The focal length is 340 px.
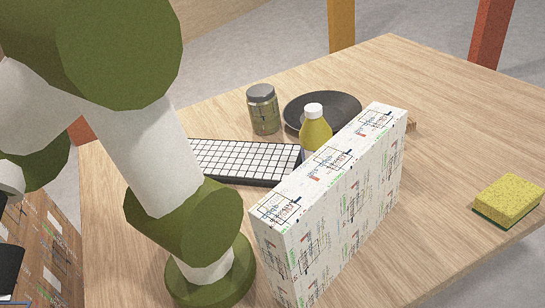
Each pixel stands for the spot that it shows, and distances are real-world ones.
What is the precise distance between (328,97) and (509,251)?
0.88 m

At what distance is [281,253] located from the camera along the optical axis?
1.268ft

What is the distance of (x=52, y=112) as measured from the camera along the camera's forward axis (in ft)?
1.06

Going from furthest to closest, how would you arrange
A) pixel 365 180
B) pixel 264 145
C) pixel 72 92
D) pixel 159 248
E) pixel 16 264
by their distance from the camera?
pixel 264 145, pixel 159 248, pixel 365 180, pixel 16 264, pixel 72 92

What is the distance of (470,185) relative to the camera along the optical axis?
1.997 ft

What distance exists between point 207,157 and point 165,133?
0.42 metres

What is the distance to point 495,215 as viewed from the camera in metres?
0.53

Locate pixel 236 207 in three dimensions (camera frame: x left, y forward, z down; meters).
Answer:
(0.047, 0.449, 0.070)

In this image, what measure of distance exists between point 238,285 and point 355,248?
0.18m

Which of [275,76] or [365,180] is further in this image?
[275,76]

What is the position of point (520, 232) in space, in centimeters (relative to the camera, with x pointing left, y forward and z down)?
(-38.0, 52.6, 12.0)

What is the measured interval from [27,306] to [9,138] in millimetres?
171

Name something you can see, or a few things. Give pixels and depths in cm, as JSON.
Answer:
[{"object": "plate", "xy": [332, 106], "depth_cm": 87.0}, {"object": "sponge", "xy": [508, 201], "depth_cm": 52.9}, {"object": "jar", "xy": [263, 108], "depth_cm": 77.1}, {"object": "box", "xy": [330, 205], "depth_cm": 41.2}]

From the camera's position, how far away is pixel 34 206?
0.84 meters

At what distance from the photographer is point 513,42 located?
2352 millimetres

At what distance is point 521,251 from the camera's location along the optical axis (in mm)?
1181

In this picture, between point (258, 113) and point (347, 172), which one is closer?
point (347, 172)

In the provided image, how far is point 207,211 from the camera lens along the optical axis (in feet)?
1.33
